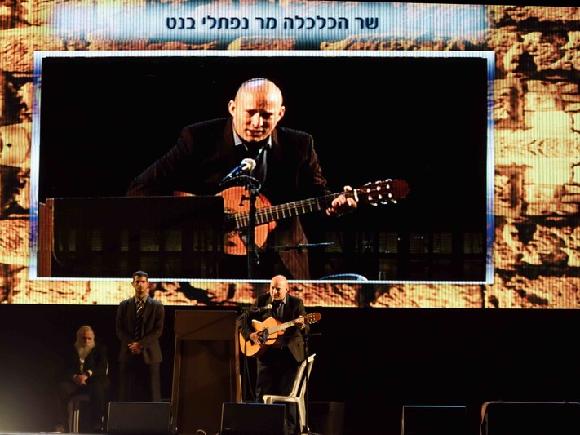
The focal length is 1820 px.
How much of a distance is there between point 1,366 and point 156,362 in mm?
1944

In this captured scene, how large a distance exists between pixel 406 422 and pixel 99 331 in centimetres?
443

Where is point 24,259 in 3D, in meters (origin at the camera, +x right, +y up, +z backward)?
(-2.26, -0.36, -15.47)

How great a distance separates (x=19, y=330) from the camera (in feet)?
52.8

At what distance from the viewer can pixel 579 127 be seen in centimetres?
1533

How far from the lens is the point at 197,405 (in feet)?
46.8

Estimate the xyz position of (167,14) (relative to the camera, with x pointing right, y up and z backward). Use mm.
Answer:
(-1046, 1736, -15591)

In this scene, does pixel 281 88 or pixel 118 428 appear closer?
pixel 118 428

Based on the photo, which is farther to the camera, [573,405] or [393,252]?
[393,252]

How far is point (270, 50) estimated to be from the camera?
15.6 metres

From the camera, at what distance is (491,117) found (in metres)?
15.4

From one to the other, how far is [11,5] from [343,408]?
446 centimetres

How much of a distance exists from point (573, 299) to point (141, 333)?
3627mm

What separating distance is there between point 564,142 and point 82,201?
13.5 ft

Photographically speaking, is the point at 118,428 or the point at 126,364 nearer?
the point at 118,428

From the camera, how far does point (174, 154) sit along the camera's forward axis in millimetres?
15615

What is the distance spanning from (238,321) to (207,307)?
60.9 inches

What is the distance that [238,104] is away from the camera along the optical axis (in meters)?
15.7

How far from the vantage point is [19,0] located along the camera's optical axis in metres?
15.7

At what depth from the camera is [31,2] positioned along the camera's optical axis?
15.6m

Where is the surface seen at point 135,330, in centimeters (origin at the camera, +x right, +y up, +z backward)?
(-125, -91, -1468)
